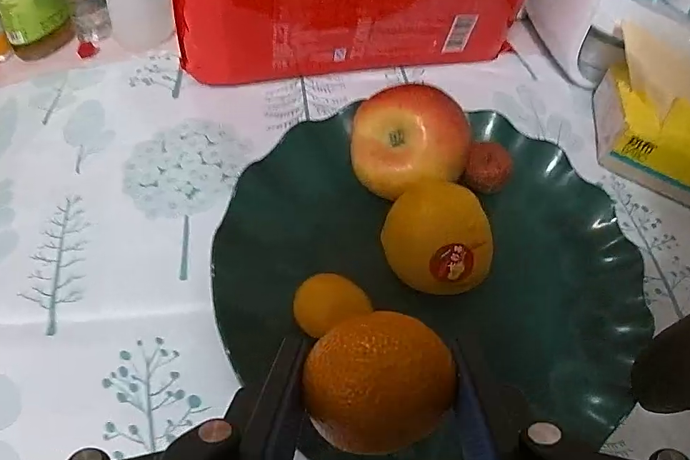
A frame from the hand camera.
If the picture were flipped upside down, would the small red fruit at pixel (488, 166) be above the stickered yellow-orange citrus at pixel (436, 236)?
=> no
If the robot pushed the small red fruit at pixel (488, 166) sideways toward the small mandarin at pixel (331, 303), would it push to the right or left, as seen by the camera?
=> left
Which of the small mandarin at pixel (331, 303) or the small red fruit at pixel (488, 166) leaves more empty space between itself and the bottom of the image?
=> the small red fruit
